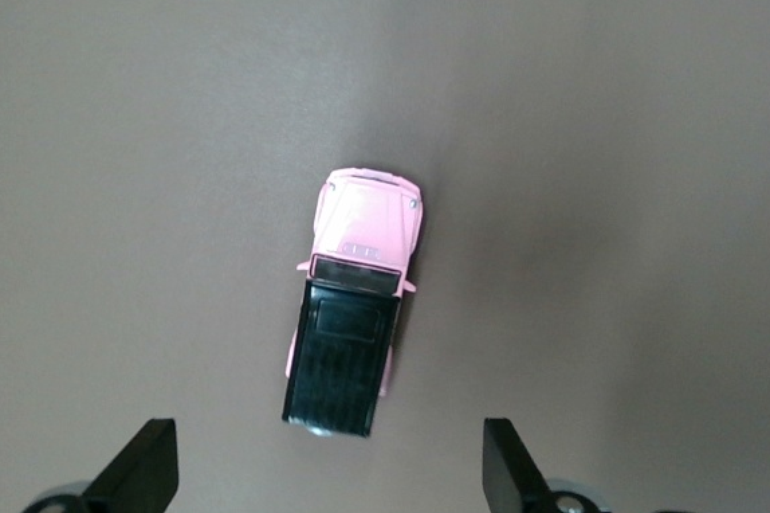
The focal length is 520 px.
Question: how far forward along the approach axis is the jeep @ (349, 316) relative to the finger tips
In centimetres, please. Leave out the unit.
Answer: 7

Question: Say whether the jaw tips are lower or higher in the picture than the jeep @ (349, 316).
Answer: lower

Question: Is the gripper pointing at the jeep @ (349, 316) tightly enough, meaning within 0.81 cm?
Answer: no

